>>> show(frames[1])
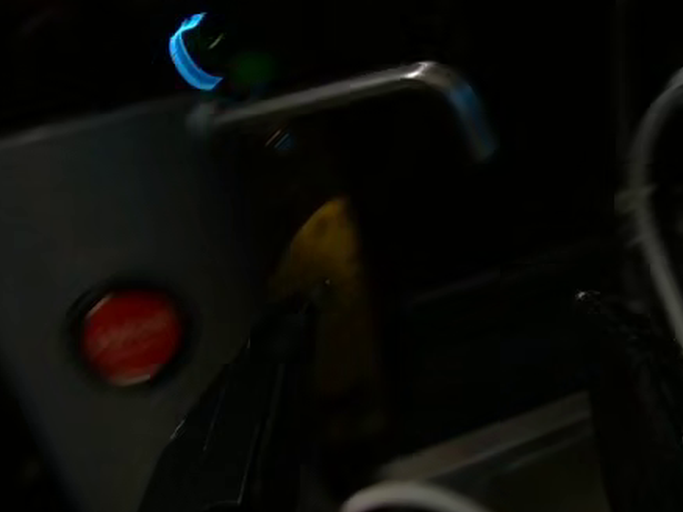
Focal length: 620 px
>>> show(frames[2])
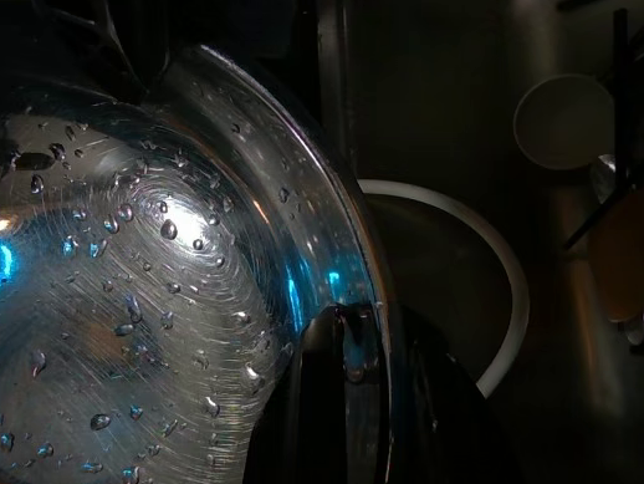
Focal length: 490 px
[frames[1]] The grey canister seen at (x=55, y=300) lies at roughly 0.249 m from the camera.
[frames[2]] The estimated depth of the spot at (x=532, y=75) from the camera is 0.367 m.
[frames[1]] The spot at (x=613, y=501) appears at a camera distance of 0.084 m.
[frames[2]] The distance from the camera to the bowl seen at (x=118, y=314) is 0.124 m.
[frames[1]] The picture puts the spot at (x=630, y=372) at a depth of 0.080 m.
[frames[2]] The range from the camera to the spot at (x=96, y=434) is 0.119 m.
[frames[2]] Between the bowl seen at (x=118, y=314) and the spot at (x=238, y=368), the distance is 0.034 m.
